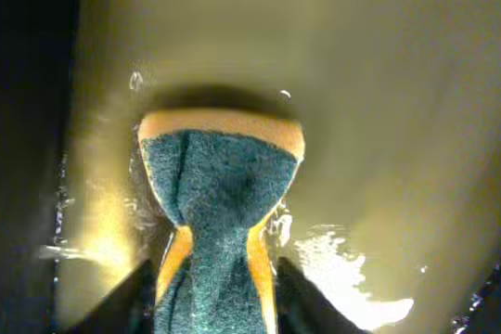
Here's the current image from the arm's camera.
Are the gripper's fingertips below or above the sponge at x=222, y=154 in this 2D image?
below
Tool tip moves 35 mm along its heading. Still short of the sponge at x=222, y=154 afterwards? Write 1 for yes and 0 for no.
0
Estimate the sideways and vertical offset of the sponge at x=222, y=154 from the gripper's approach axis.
right 2 mm and up 34 mm
